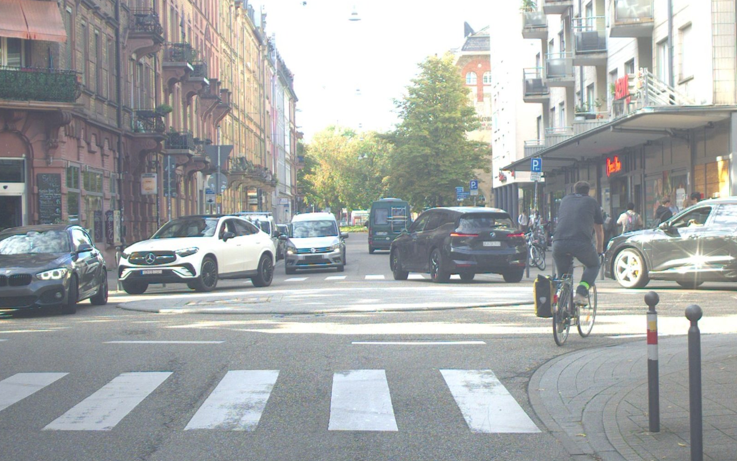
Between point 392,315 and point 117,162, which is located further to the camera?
point 117,162

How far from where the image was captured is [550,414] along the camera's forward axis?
1207 centimetres

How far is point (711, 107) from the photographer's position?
114 feet

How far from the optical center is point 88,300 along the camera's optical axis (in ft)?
80.9

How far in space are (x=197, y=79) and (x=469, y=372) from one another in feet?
174

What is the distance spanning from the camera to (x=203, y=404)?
40.8 feet

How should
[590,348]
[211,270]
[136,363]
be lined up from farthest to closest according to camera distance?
[211,270]
[590,348]
[136,363]

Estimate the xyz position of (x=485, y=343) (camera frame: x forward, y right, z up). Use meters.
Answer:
(18.01, 1.34, -1.28)

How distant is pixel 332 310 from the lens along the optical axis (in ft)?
75.3

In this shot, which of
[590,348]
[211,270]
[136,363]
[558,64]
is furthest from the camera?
[558,64]

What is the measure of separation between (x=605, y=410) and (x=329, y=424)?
220cm

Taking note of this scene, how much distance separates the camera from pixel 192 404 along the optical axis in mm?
12516

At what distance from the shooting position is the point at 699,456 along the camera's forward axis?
9649mm

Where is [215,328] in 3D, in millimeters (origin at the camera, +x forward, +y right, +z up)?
(20193, -1967, -1253)

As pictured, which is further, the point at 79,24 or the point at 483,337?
the point at 79,24

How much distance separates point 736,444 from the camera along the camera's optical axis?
10016mm

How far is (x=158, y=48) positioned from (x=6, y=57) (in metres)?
15.1

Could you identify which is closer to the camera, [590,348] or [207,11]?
[590,348]

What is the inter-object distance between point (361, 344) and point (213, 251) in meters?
15.2

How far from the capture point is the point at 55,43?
41.7m

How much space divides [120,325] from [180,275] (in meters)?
11.0

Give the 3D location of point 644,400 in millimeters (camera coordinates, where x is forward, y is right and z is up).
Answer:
(12285, 2156, -1318)

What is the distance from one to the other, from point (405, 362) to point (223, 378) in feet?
7.33
